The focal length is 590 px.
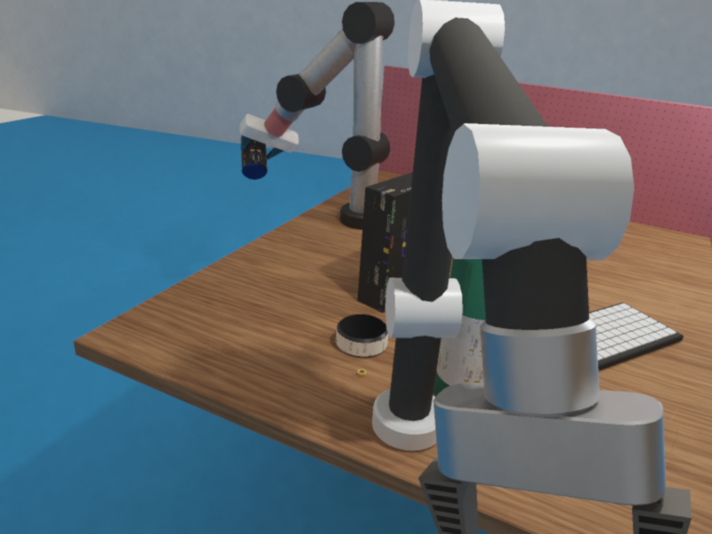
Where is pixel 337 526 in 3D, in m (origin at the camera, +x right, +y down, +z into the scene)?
(-0.046, 0.647, 1.481)

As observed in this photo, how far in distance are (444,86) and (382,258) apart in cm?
58.7

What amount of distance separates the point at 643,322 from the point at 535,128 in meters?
0.88

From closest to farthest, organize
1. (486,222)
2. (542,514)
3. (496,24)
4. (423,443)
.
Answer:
(486,222), (496,24), (542,514), (423,443)

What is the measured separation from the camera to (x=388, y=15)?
1.27 metres

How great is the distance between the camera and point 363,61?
128.7 cm

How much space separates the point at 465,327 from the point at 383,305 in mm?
303

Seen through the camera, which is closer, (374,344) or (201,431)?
(374,344)

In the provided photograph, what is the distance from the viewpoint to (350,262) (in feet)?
4.14

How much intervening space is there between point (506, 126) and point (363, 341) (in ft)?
2.13

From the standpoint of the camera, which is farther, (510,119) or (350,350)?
(350,350)

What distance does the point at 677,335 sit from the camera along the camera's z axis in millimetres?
1046

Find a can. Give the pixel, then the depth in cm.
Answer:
(254,160), 151.6 cm

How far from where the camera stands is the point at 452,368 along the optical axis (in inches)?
32.31

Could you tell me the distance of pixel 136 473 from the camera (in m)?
1.59

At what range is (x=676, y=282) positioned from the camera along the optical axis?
4.172 ft

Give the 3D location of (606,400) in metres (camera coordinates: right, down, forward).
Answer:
(0.139, 0.074, 0.330)

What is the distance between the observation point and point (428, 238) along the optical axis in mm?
659
